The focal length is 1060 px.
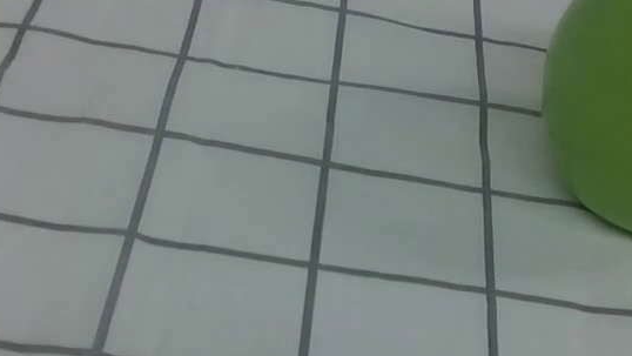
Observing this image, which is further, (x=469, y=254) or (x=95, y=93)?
(x=95, y=93)

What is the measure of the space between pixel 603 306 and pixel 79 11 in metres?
0.186

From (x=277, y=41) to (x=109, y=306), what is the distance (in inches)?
4.93

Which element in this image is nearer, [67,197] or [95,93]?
[67,197]

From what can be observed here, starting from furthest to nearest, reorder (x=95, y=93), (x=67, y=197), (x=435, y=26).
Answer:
(x=435, y=26)
(x=95, y=93)
(x=67, y=197)

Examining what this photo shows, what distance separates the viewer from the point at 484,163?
31.8cm

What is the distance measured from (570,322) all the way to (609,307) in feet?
0.046

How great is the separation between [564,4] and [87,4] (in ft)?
0.561

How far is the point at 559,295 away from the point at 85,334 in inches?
4.88

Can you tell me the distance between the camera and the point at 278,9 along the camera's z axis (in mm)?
362

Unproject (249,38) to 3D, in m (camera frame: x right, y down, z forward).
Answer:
(-0.021, -0.045, 0.347)

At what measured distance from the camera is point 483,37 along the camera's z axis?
1.211 feet

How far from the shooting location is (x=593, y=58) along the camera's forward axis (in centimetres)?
27.8

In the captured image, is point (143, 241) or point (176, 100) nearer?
point (143, 241)

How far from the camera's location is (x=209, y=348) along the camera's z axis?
9.86 inches

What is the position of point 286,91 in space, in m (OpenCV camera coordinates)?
(-0.009, -0.027, 0.329)

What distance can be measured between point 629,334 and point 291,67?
134 mm

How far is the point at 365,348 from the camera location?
0.258 metres

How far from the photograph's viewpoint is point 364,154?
0.313 m

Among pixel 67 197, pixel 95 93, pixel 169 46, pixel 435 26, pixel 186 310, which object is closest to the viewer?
pixel 186 310

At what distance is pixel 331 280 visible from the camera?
0.895ft

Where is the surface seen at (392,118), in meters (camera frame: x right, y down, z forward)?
(0.024, -0.018, 0.327)

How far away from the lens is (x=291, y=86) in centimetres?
33.1
